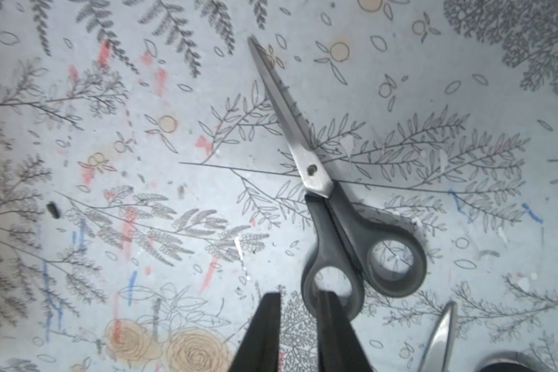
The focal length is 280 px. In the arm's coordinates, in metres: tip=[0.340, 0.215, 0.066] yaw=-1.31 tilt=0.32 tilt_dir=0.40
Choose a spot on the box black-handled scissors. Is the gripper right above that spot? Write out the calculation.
Box black-handled scissors: at (348, 234)
Going straight down, the gripper lands at: (304, 236)
Gap right in the image ≈ 0.021 m
Gap up in the image ≈ 0.005 m
Image right, in the arm's axes = (cos(yaw), sin(yaw)) = (cos(-1.31), sin(-1.31)) = (0.258, -0.966)
Image up, in the arm's axes = (-sin(yaw), cos(yaw)) = (0.966, 0.258)
Move = gap right × image right + gap up × image up = 0.021 × (0.258, -0.966) + 0.005 × (0.966, 0.258) = (0.010, -0.019) m
Goal = tip + move = (0.340, 0.215) + (0.010, -0.019) = (0.350, 0.196) m
Distance to move = √(0.010² + (-0.019)²) = 0.021 m
Lined up (within 0.02 m)? 0.021 ≥ 0.02, so no
